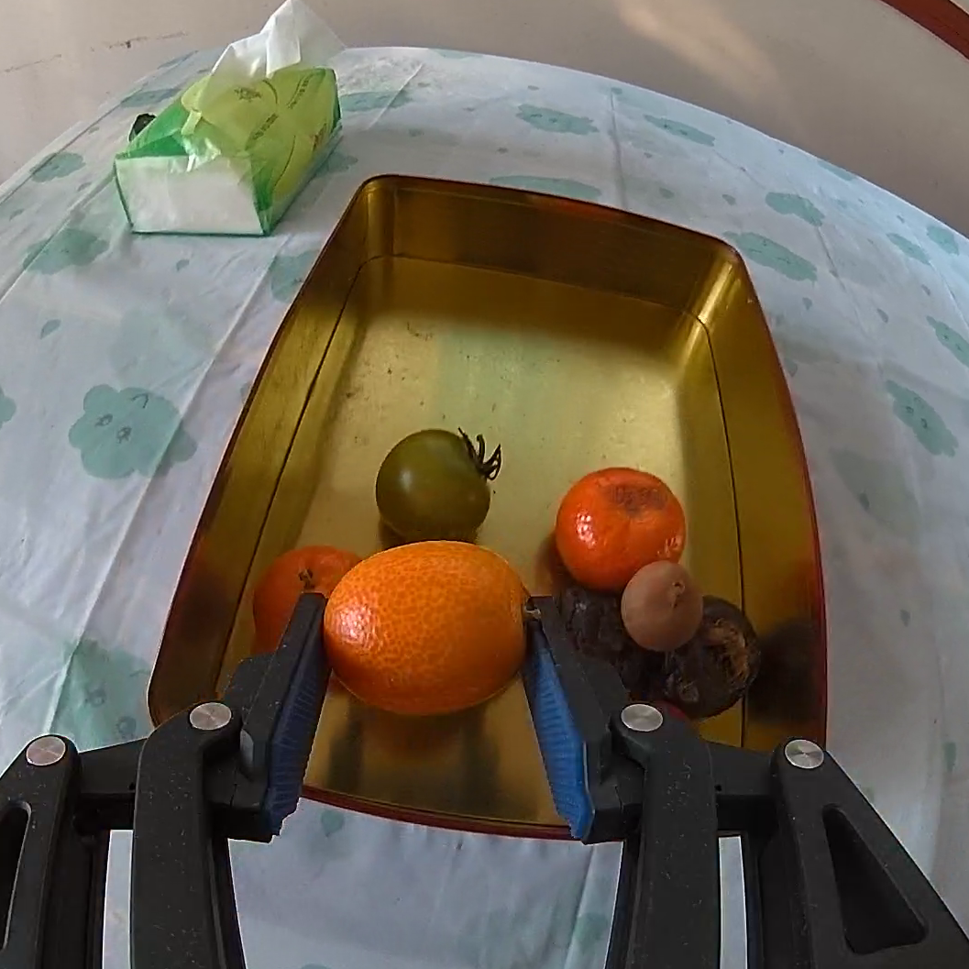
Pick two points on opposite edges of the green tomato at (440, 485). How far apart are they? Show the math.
Real size ≈ 3.6 cm
Edges: (375, 485), (490, 485)
Size in pixels = 490 − 375 = 115 px
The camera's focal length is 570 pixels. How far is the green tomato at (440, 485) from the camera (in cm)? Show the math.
Depth = focal length × real size / size in pixels = 570 × 3.6 / 115 = 17.8 cm
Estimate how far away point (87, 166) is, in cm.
34.2
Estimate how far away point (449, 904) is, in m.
0.13
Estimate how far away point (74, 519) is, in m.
0.19
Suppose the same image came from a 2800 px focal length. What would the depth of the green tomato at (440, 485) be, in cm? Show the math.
Depth = focal length × real size / size in pixels = 2800 × 3.6 / 115 = 87.7 cm
